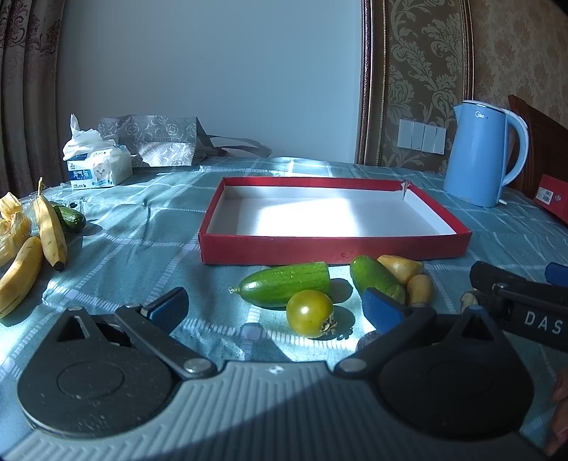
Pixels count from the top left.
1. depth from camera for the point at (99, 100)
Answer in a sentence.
From the viewpoint of this photo, the point at (99, 100) is 80.3 centimetres away.
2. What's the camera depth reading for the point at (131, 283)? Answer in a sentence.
As far as I can tell, the point at (131, 283) is 21.6 centimetres from the camera.
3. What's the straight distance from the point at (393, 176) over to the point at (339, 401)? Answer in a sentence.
The point at (339, 401) lies at a distance from the point at (393, 176) of about 64.5 centimetres.
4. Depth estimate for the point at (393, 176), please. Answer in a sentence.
From the lens, the point at (393, 176) is about 60.6 centimetres away.
